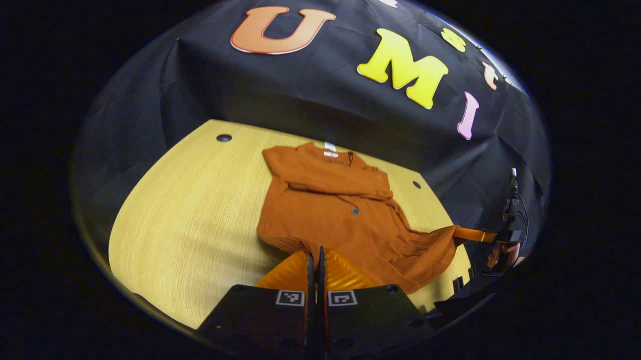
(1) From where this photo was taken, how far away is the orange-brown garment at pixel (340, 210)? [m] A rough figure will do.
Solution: 0.37 m
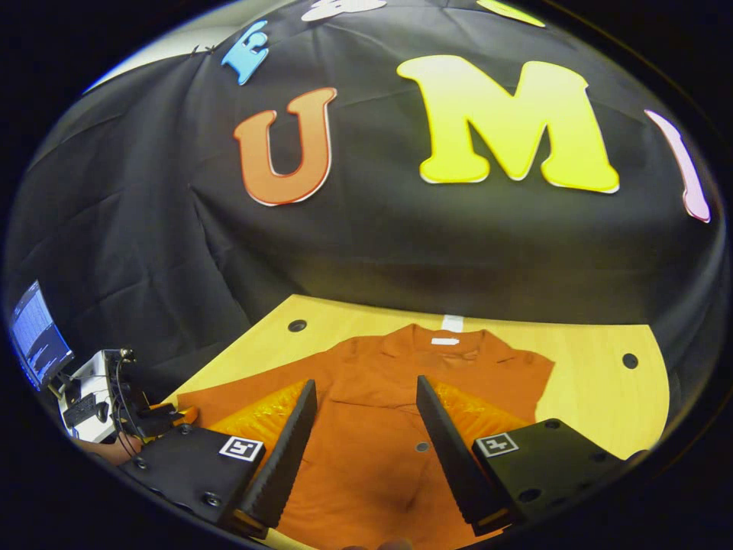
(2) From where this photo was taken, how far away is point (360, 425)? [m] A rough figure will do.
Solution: 0.32 m
